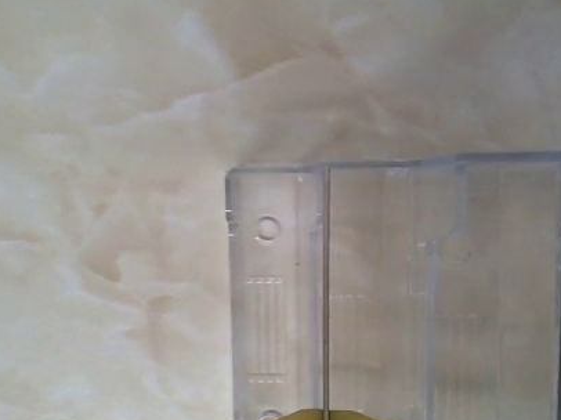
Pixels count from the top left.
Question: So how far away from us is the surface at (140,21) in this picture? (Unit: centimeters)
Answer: about 17.2 centimeters

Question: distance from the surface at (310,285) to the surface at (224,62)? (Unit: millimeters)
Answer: about 73 millimeters

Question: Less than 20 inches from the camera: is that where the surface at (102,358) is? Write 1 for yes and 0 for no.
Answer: 1

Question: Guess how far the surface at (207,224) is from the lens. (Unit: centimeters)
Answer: about 17.2 centimeters

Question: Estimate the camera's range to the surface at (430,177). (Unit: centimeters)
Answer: about 16.3 centimeters

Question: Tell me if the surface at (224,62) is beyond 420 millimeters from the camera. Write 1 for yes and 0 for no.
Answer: 0

